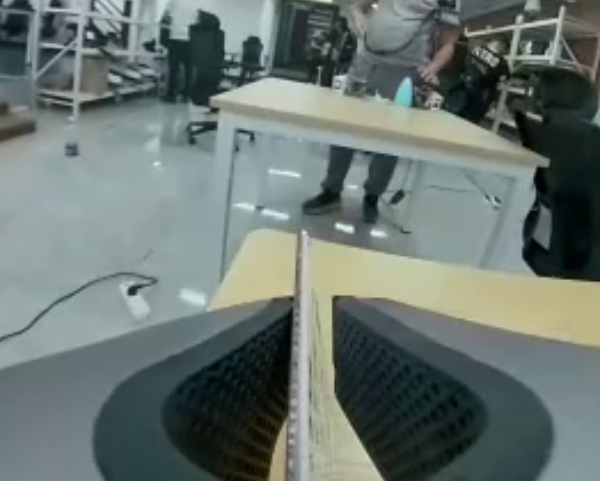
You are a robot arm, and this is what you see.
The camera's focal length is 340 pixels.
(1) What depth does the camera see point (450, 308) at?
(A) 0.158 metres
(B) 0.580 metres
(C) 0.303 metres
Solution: (C)
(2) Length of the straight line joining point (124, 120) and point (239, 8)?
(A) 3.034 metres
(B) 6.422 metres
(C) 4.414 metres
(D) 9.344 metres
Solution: (A)
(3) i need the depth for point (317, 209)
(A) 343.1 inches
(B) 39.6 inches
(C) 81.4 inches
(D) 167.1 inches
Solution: (C)
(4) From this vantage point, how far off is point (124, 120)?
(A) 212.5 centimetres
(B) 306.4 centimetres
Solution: (B)
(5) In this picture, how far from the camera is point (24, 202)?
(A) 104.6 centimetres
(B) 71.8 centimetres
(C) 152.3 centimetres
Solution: (C)
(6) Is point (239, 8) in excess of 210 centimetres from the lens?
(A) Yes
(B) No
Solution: (A)
